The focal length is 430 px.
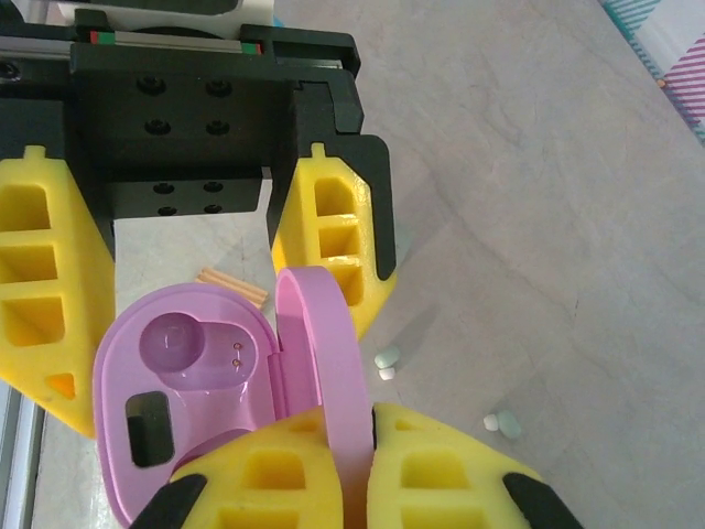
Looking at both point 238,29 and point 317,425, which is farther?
point 238,29

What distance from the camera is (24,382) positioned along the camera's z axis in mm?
87

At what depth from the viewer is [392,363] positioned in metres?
0.347

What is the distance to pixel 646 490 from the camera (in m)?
0.329

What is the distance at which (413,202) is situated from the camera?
1.425 feet

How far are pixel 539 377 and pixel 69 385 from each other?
14.03 inches

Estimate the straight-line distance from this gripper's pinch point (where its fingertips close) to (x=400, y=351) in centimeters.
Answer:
27.4

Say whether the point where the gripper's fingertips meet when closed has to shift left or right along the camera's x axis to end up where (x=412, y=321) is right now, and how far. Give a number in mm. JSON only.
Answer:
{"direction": "right", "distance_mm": 55}

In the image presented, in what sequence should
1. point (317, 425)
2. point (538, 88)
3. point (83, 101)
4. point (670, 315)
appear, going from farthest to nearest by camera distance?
point (538, 88) > point (670, 315) > point (83, 101) > point (317, 425)

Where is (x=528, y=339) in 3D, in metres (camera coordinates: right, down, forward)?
(0.158, 0.065, 0.378)

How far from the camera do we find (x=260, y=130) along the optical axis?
126 millimetres

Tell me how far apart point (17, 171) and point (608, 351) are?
1.409ft

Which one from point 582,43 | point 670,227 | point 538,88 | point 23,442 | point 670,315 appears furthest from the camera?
point 582,43

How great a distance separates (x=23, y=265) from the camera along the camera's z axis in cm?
9.3

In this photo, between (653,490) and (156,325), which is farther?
(653,490)

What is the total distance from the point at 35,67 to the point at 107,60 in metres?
0.017

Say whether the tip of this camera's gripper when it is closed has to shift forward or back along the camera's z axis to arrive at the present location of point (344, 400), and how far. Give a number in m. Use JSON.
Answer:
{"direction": "back", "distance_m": 0.023}

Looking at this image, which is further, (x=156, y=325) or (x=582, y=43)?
(x=582, y=43)

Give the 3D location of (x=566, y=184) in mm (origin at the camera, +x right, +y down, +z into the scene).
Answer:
(239, -89, 468)

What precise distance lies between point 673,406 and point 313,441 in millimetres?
415

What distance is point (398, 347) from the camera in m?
0.362

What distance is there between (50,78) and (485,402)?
1.127 ft

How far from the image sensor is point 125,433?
0.284 ft

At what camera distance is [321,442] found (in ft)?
0.239

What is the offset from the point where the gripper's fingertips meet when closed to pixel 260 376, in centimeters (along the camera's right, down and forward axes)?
(-2.2, -0.9, 0.9)

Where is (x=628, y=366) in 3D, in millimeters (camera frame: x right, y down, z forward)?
(247, 88, 376)

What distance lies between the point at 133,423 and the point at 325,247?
59 millimetres
